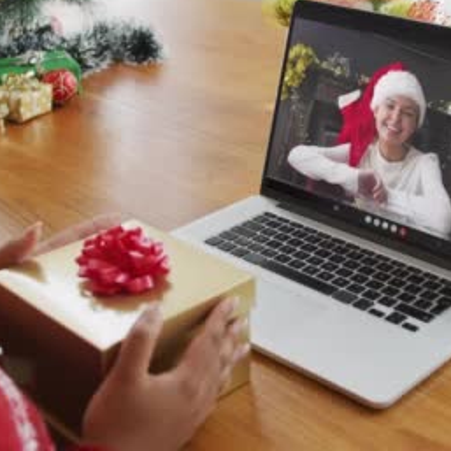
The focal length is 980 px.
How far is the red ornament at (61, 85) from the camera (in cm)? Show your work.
Edge pixels: (50, 70), (67, 103)
Real size ≈ 5.3 cm
Size in pixels = √((67 - 50)² + (103 - 70)²) = 37 px
Depth = focal length × real size / size in pixels = 980 × 5.3 / 37 = 140.4 cm
